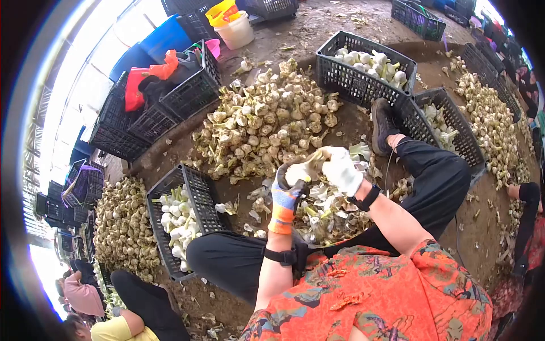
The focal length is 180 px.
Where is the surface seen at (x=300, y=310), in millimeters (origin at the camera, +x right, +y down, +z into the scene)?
(17, 196, 203)

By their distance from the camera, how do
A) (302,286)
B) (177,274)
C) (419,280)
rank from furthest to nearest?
(177,274)
(302,286)
(419,280)

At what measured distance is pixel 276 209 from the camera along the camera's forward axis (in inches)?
14.96

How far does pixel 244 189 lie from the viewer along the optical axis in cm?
77.5

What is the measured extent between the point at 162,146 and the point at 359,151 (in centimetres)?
111.7

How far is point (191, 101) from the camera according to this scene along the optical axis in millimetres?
729

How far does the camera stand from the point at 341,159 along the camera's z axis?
0.36 metres

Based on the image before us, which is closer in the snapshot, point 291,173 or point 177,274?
point 291,173

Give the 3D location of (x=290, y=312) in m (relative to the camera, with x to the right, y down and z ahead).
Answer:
(0.001, 0.198, 0.203)

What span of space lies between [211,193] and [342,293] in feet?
2.37

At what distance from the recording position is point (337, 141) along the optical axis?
758mm

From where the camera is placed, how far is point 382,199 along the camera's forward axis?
1.097 ft

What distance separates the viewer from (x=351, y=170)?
1.168 feet

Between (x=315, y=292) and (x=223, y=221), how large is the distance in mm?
598

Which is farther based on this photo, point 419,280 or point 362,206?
point 362,206

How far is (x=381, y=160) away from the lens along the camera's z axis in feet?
2.41

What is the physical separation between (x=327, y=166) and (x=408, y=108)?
0.54 meters

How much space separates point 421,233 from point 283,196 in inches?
12.55

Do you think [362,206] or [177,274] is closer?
[362,206]

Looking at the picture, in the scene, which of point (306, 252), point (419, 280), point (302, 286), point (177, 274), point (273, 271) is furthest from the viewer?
point (177, 274)

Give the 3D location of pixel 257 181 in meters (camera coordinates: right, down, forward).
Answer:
(-0.145, 0.016, 0.781)

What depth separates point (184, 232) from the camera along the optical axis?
56.8cm

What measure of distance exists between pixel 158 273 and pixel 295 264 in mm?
1030
